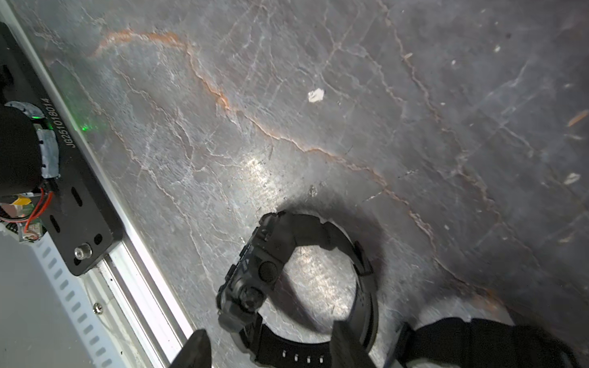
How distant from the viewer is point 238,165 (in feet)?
0.520

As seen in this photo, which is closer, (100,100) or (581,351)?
(581,351)

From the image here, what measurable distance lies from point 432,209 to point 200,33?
152mm

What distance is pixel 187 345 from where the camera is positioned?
0.273 ft

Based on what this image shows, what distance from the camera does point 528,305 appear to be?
0.418 feet

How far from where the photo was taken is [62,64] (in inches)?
7.48

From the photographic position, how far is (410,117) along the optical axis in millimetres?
131

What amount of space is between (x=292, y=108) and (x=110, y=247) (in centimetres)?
16.8

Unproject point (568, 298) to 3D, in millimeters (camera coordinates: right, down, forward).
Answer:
(113, 45, 123)

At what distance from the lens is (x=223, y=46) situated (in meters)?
0.152

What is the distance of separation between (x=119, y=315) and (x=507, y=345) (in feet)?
0.810

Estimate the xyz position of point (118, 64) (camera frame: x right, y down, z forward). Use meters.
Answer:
(-0.120, -0.075, 0.175)

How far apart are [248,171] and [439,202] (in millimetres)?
98

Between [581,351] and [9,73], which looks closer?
[581,351]

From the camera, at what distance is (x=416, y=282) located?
5.47 inches

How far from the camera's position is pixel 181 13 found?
157 mm
